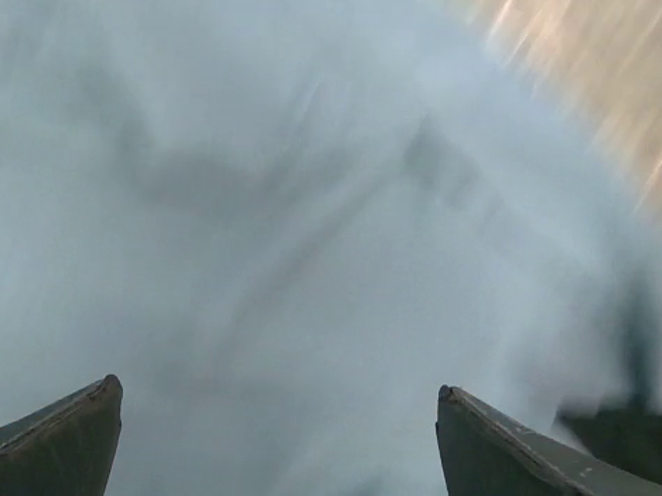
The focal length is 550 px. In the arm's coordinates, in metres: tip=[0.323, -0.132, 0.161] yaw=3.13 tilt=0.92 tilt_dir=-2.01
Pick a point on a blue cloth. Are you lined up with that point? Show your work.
Blue cloth: at (284, 208)
Where the gripper would land if lowered straight down: (152, 344)
Gap right in the picture ≈ 0.071 m
Gap up in the picture ≈ 0.073 m
Picture right, in the arm's axes = (cos(yaw), sin(yaw)) = (cos(3.13), sin(3.13)) = (-1.000, 0.012)
Picture up, in the arm's axes = (-sin(yaw), cos(yaw)) = (-0.012, -1.000)
Move = gap right * picture right + gap up * picture up = 0.071 * (-1.000, 0.012) + 0.073 * (-0.012, -1.000) = (-0.072, -0.072) m
Goal = tip + move = (0.323, -0.132) + (-0.072, -0.072) = (0.251, -0.204) m
Length of the move = sqrt((-0.072)^2 + (-0.072)^2) = 0.102 m
Lined up (within 0.02 m)? 0.102 >= 0.02, so no
